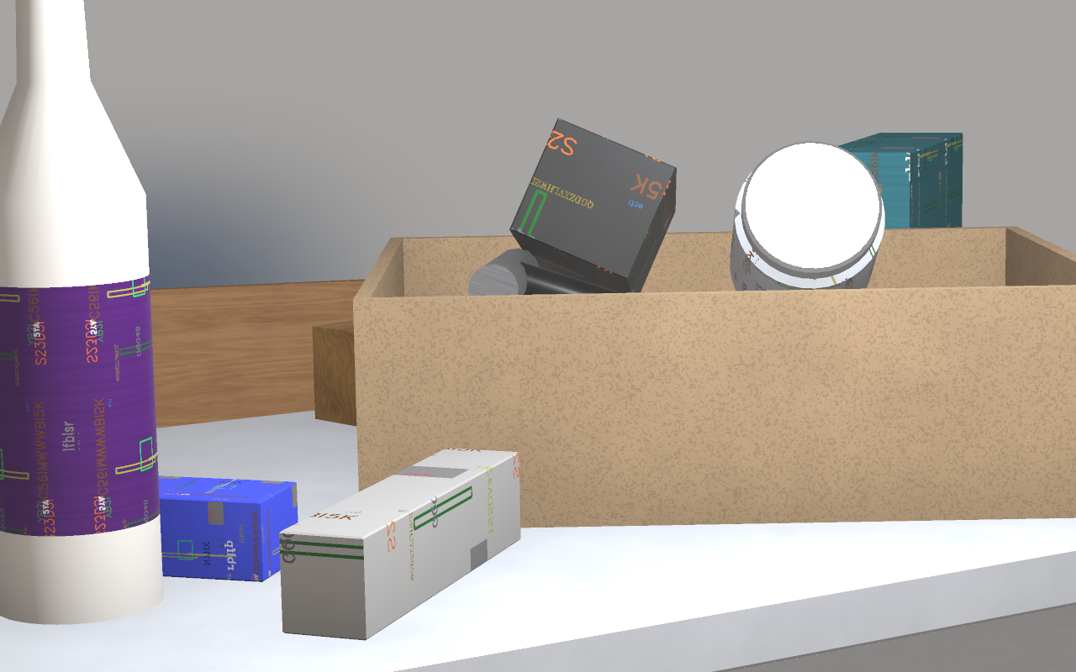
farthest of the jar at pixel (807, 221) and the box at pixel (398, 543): the jar
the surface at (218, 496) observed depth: 1060 mm
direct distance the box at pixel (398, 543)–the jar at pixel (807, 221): 368 mm
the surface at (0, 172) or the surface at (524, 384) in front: the surface at (0, 172)
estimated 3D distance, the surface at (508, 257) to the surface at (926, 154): 416 mm
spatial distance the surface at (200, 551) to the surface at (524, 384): 190 mm
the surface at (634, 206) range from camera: 1187 mm
